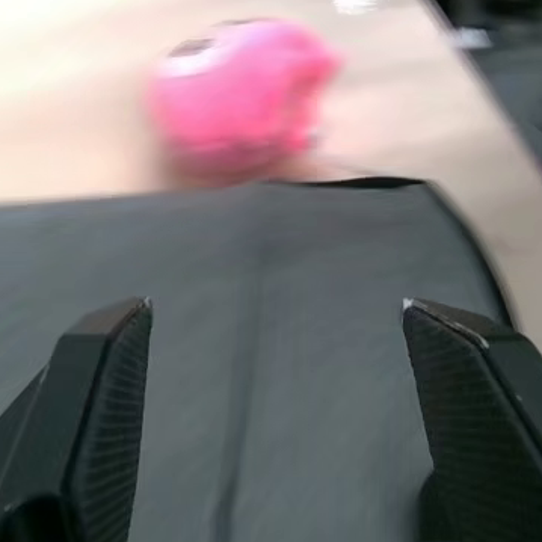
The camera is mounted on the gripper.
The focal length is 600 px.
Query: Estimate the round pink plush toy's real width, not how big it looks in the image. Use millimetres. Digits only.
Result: 92
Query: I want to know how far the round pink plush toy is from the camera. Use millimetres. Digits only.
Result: 254
